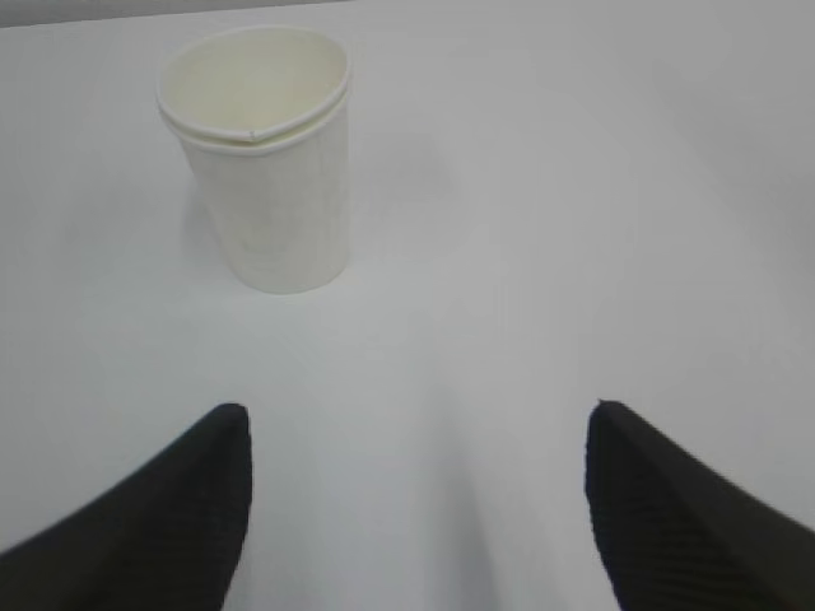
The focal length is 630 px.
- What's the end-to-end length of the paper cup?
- Around 101 mm.
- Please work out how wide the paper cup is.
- Around 57 mm.
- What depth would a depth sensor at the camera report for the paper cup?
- Around 202 mm.
